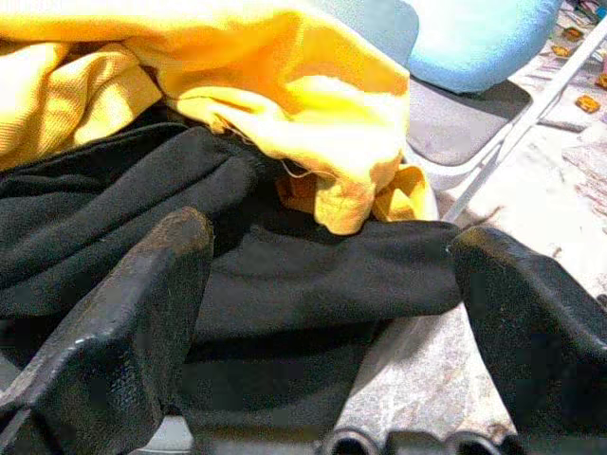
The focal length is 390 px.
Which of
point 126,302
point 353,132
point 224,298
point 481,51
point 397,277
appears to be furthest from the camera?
point 481,51

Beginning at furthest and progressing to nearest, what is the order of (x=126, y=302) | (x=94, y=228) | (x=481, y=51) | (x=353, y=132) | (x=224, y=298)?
(x=481, y=51) > (x=353, y=132) > (x=224, y=298) > (x=94, y=228) > (x=126, y=302)

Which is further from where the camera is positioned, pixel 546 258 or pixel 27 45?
pixel 27 45

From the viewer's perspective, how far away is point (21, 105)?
0.509ft

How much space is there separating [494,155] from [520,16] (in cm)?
22.4

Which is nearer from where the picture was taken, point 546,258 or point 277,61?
point 546,258

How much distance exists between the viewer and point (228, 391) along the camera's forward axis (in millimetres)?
185

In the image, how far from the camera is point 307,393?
7.64 inches

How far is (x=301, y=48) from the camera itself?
215 millimetres

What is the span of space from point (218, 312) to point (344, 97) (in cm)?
15.3

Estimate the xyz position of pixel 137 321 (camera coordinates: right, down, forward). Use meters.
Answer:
(-0.027, 0.016, 0.062)

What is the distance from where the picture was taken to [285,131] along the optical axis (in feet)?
0.628

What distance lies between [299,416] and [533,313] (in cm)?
14.7

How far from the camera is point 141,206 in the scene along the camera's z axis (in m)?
0.151

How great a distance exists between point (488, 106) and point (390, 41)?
382 millimetres

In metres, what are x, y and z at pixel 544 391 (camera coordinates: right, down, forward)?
(0.043, 0.030, 0.068)

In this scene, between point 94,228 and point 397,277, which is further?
point 397,277

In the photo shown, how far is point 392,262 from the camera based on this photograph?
0.194 m

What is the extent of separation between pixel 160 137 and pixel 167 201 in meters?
0.039

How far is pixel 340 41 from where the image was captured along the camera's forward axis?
22.4 cm

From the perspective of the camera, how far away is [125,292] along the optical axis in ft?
0.214

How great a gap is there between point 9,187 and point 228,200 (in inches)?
3.30

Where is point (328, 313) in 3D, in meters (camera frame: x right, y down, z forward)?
(0.011, 0.038, 0.169)
